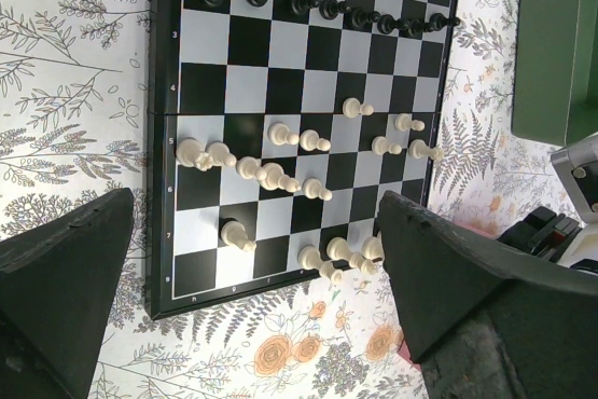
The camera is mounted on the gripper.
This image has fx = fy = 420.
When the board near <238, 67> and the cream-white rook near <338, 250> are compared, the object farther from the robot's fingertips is the cream-white rook.
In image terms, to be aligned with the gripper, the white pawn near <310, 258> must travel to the left.
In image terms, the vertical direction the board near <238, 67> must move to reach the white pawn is down.
